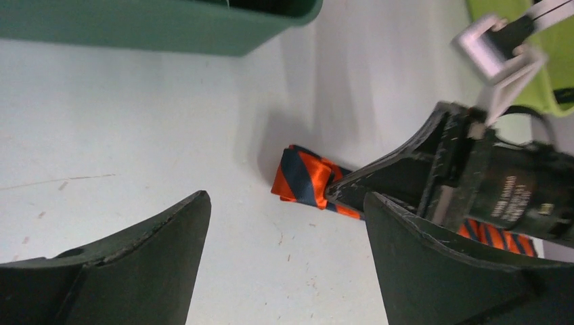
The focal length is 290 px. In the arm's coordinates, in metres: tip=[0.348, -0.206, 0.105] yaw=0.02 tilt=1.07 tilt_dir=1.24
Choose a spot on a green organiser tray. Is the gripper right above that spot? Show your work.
Green organiser tray: at (192, 26)
Where the gripper would land: (221, 195)
Gap right in the image ≈ -0.040 m
Gap up in the image ≈ 0.097 m
Image right, in the arm's axes = (cos(yaw), sin(yaw)) = (cos(0.02), sin(0.02)) = (1.000, 0.020)
Image up, in the arm's axes = (-sin(yaw), cos(yaw)) = (-0.020, 1.000)
Move = gap right × image right + gap up × image up = -0.040 × (1.000, 0.020) + 0.097 × (-0.020, 1.000) = (-0.042, 0.096) m
Goal = tip + move = (0.348, -0.206) + (-0.042, 0.096) = (0.306, -0.110) m
Length of the move = √((-0.042)² + 0.096²) = 0.105 m
Lined up (within 0.02 m)? 0.105 ≥ 0.02, so no
